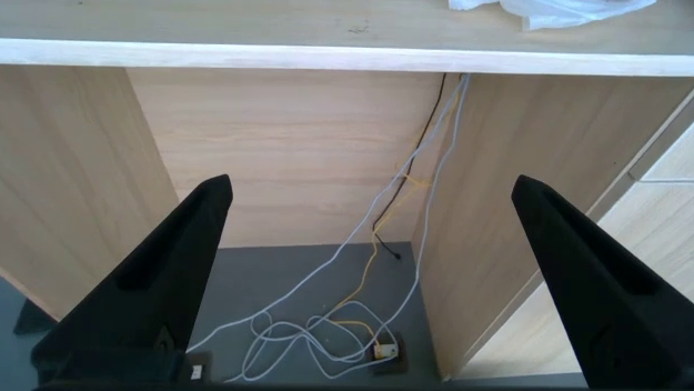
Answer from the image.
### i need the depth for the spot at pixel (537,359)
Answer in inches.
I'd estimate 35.4 in.

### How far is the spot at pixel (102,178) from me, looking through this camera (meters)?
About 0.705 m from the camera.

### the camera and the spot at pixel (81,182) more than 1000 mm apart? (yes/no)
No

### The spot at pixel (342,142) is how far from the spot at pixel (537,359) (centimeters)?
Best guess: 72.7 cm.

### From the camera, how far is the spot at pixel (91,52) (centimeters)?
It's roughly 23.6 cm from the lens.

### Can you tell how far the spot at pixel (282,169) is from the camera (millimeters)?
Close to 1065 mm.

